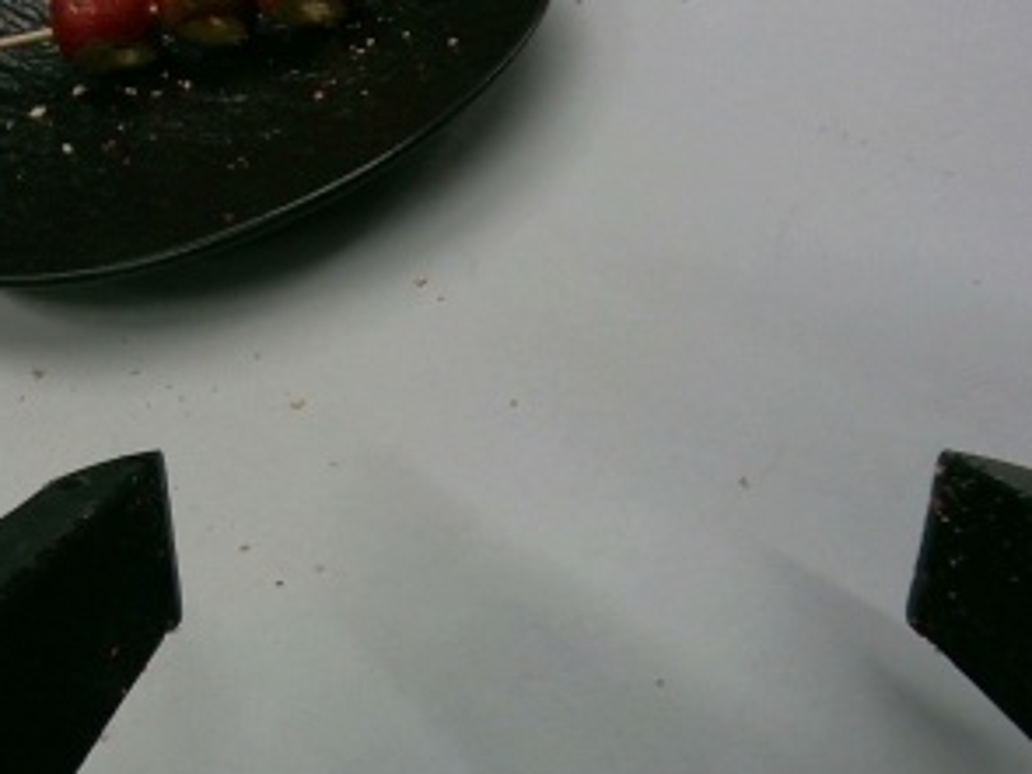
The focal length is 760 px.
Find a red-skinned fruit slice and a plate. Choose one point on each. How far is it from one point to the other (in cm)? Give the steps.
Red-skinned fruit slice: pixel (103, 33), depth ≈ 21.8 cm
Plate: pixel (36, 176), depth ≈ 20.7 cm
Difference in the image plane ≈ 4.7 cm
Depth difference = 21.8 - 20.7 = 1.1 cm
Straight-line distance = √(difference in the image plane² + depth difference²) = √(4.7² + 1.1²) = 4.8 cm
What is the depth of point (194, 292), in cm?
18.2
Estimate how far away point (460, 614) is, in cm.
12.2
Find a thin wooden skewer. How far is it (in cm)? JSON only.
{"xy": [36, 36], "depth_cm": 24.5}
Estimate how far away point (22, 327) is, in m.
0.187
